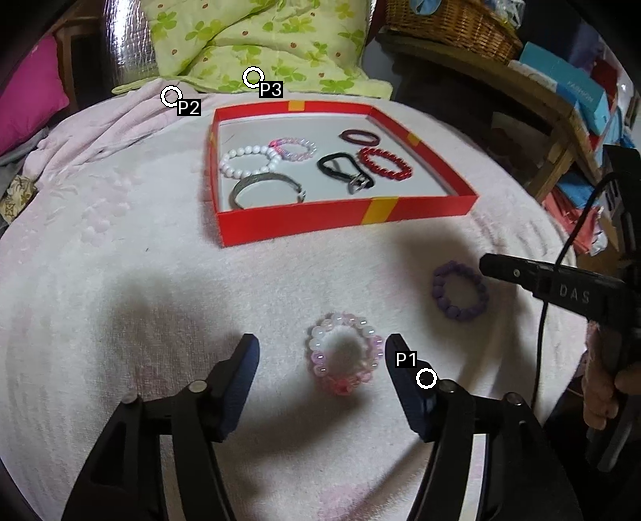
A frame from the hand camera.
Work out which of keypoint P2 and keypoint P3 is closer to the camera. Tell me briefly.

Looking at keypoint P2 and keypoint P3, the camera sits closer to keypoint P2.

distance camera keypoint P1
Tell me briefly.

The distance from the camera to keypoint P1 is 0.077 meters.

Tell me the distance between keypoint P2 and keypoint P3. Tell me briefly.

The distance separating keypoint P2 and keypoint P3 is roughly 0.262 meters.

